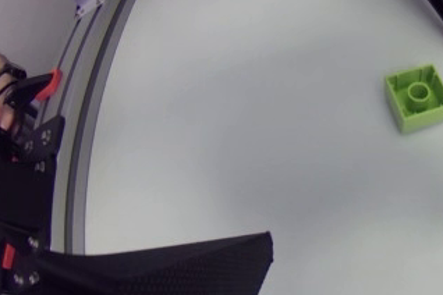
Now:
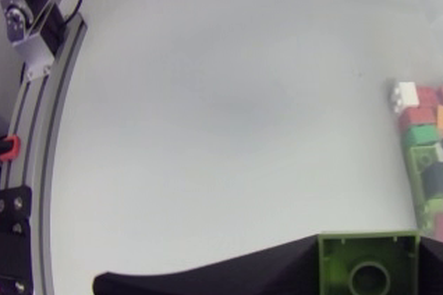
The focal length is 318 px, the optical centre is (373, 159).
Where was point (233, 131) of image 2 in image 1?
[349, 10]
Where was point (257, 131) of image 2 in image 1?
[382, 8]
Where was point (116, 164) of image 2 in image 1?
[181, 73]
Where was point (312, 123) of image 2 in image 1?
out of view
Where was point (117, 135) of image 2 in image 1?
[185, 42]
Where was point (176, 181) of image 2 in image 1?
[267, 75]
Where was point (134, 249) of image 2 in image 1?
[196, 177]
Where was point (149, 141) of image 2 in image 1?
[229, 38]
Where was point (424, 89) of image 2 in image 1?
out of view
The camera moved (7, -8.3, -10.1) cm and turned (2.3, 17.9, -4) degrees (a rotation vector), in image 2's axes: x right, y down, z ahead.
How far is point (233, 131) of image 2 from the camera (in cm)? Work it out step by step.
Same point in image 1: (349, 10)
Lens distortion: too large to triangulate
Estimated depth ≈ 32.4 cm
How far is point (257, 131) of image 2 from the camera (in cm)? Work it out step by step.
Same point in image 1: (382, 8)
Lens distortion: too large to triangulate
Estimated depth ≈ 33.2 cm
